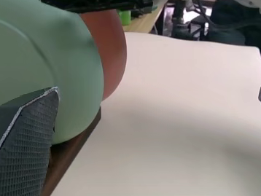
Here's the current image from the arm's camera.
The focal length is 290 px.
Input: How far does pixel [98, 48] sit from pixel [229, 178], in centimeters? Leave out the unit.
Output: 19.5
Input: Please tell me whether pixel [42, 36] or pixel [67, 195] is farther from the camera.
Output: pixel [67, 195]
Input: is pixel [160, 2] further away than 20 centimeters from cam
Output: Yes.
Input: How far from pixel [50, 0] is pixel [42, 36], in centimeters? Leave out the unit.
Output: 3.6
